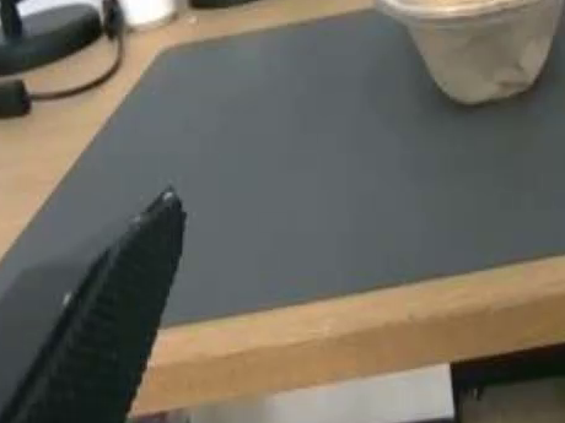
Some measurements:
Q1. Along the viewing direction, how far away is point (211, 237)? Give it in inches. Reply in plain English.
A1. I'd estimate 13.7 in.

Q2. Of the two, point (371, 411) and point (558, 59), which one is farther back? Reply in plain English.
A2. My answer is point (371, 411).

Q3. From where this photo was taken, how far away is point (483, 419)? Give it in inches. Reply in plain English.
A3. Estimated at 54.4 in.

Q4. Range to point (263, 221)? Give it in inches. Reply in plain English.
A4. It's about 13.6 in away.

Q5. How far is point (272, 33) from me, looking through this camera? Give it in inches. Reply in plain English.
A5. 24.6 in.

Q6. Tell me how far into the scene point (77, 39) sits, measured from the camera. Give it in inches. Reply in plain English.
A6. 29.6 in.

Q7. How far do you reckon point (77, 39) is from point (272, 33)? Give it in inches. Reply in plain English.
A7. Roughly 10.4 in.

